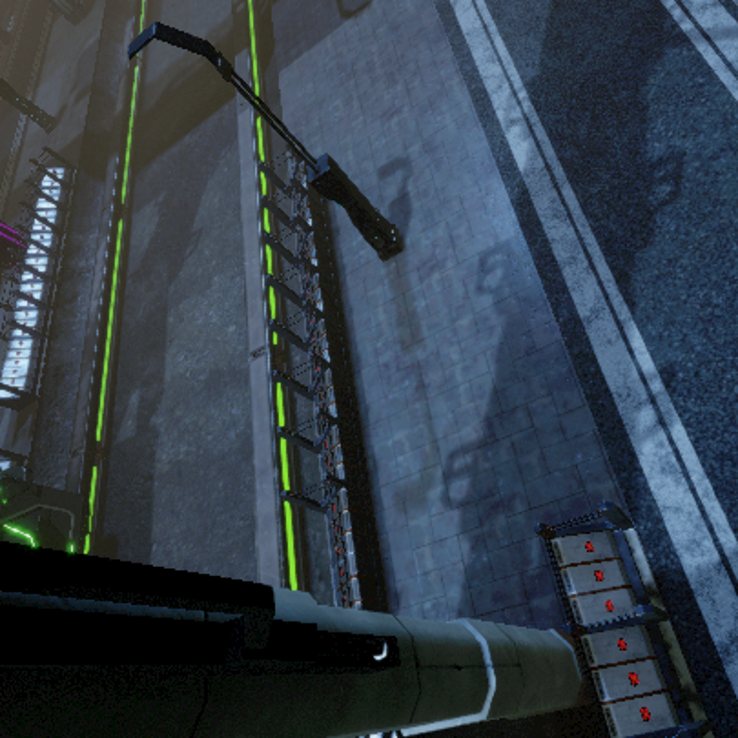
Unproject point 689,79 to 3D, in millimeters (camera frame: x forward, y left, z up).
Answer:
(10027, -5579, 4992)

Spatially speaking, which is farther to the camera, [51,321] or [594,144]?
[51,321]

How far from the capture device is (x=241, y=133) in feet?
61.9

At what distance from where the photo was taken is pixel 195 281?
720 inches

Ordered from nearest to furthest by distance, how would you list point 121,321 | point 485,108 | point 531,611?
point 531,611, point 485,108, point 121,321

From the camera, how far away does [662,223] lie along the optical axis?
30.2ft

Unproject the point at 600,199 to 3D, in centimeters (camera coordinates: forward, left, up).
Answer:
(1004, -404, 292)

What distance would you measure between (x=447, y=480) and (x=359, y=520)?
5.23 ft

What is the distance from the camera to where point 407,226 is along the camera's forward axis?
12.5 metres

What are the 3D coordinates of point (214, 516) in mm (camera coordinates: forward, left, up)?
(13727, 3576, -3486)

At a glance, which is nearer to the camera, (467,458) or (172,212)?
(467,458)

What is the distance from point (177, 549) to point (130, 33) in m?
25.4

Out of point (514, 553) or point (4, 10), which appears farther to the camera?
point (4, 10)

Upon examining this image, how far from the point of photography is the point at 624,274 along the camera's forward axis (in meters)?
9.20

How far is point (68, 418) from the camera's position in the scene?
18.4 m

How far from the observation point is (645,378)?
8.32 m

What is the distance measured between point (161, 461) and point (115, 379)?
4.23 meters

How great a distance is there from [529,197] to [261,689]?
403 inches

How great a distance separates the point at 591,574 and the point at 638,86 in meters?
8.73

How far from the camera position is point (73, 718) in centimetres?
183

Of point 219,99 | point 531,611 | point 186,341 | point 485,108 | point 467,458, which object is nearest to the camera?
point 531,611

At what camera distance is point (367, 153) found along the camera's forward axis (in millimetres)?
14273

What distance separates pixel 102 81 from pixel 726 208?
92.2ft
